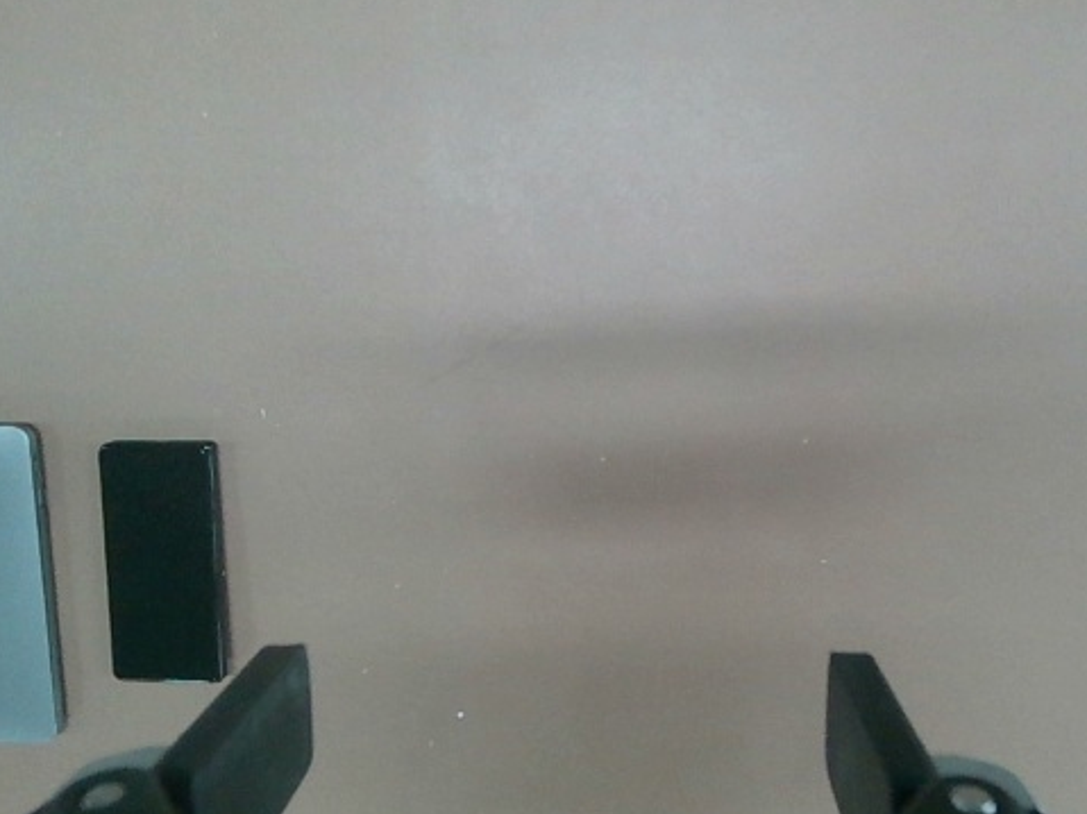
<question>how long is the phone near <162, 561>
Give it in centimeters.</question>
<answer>15.6 cm</answer>
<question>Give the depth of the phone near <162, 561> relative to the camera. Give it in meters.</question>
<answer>0.551 m</answer>
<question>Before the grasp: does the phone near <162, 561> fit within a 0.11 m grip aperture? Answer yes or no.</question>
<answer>Yes</answer>
